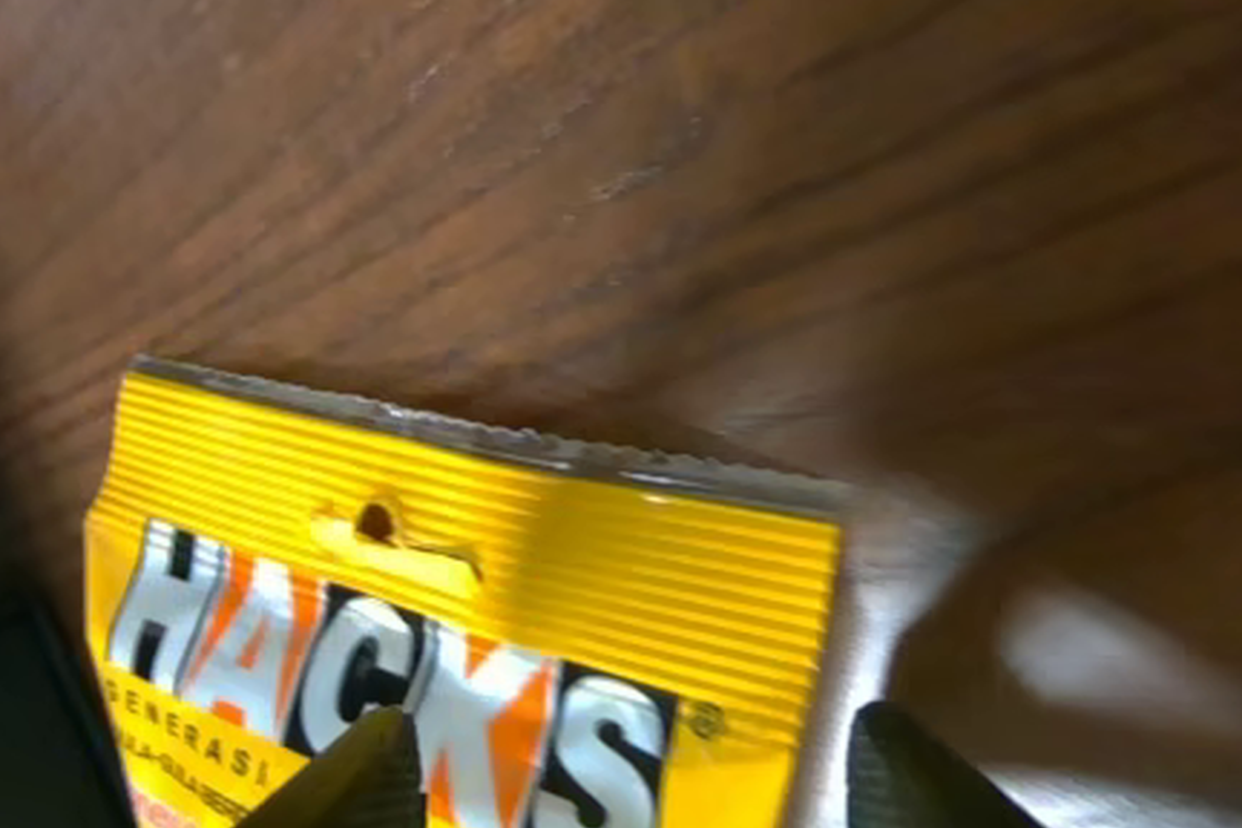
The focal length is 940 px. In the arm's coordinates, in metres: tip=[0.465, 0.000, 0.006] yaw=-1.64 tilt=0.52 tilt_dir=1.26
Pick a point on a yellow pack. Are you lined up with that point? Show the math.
Yellow pack: at (360, 553)
Spot straight below the gripper: (641, 752)
Offset right in the image ≈ -0.040 m
Offset up in the image ≈ 0.013 m
Image right, in the arm's axes = (cos(yaw), sin(yaw)) = (cos(-1.64), sin(-1.64)) = (-0.069, -0.998)
Image up, in the arm's axes = (-sin(yaw), cos(yaw)) = (0.998, -0.069)
Move = offset right · image right + offset up · image up = -0.040 · (-0.069, -0.998) + 0.013 · (0.998, -0.069) = (0.016, 0.039) m
Target = tip + move = (0.465, 0.000) + (0.016, 0.039) = (0.481, 0.039) m
Length of the move = √(0.016² + 0.039²) = 0.042 m
Lined up (within 0.02 m)? 0.042 ≥ 0.02, so no
